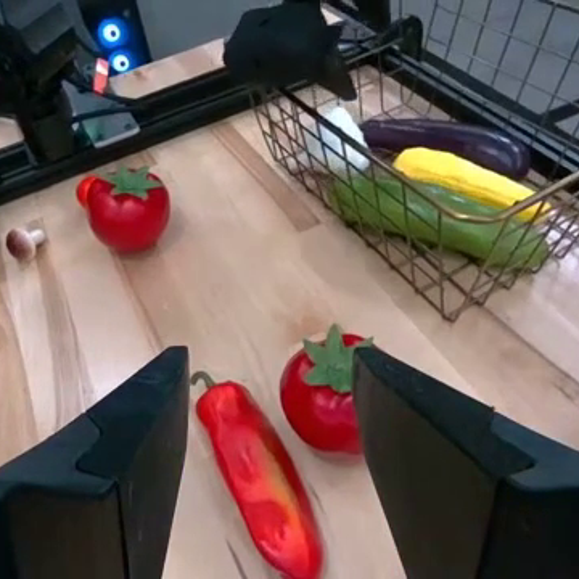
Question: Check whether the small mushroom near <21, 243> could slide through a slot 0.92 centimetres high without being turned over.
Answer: No

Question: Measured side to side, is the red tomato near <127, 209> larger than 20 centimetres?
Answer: No

